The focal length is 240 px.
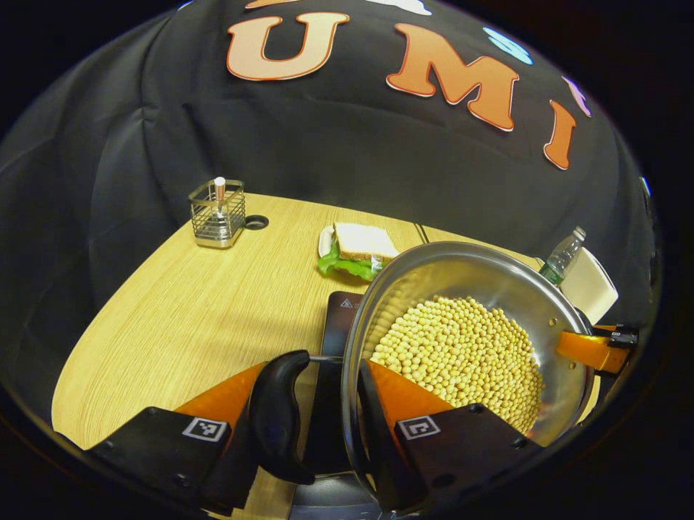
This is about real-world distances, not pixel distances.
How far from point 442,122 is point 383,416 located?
18.20 inches

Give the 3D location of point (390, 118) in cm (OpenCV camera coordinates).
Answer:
(9.0, -28.1, 33.4)

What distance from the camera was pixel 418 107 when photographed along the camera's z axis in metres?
0.31

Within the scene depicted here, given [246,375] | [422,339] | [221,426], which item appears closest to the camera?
[221,426]

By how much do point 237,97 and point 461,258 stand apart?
1.618ft

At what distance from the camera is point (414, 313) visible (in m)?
0.21

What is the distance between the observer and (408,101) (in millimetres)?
306

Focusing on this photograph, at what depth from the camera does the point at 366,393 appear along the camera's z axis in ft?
0.29

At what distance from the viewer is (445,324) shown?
0.668 ft

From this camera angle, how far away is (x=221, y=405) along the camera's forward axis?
0.07 meters

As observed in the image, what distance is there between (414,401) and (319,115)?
17.88 inches

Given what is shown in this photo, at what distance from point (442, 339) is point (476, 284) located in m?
0.08

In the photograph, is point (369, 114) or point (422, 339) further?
point (369, 114)

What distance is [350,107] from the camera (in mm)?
327

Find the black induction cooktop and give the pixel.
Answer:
[345,318]

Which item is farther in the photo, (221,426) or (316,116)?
(316,116)

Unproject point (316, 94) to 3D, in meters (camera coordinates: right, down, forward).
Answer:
(-0.036, -0.338, 0.310)

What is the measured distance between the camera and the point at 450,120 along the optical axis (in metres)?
0.32
